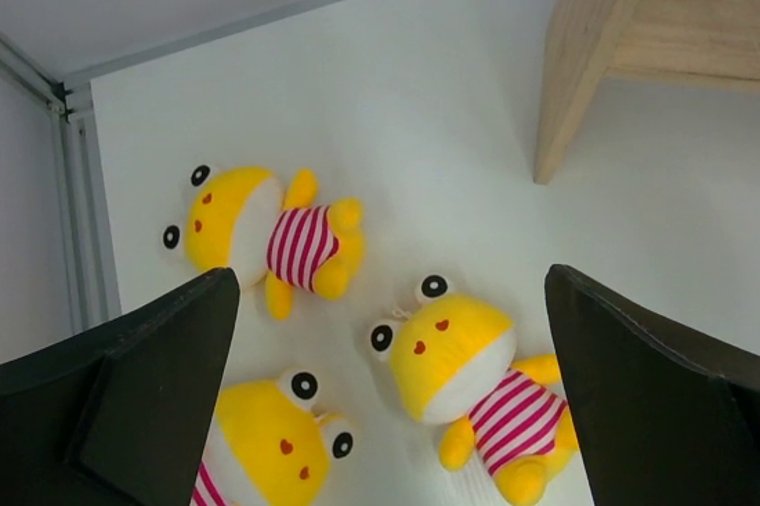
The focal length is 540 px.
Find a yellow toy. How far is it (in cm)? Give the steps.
Pixel: (456, 372)
Opposite edges: (393, 320), (563, 466)
Apparent size = √((563 − 393)² + (466 − 320)²) = 224 px
Real size ≈ 18.5 cm
Distance = focal length × real size / apparent size = 540 × 18.5 / 224 = 44.6 cm
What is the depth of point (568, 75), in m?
0.45
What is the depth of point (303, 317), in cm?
54.8
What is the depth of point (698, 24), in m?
0.38
